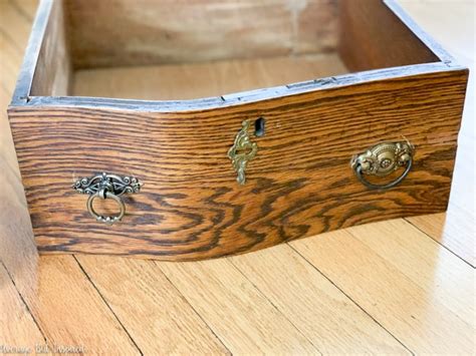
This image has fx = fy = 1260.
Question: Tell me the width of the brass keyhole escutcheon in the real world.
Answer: It's about 0.1 feet across.

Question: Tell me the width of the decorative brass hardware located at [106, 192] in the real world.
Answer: It's about 0.2 feet across.

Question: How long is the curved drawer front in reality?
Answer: It's about 1.5 feet long.

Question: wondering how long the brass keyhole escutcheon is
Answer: I'd say 0.2 feet.

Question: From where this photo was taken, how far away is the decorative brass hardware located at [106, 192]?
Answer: Roughly 4.4 feet.

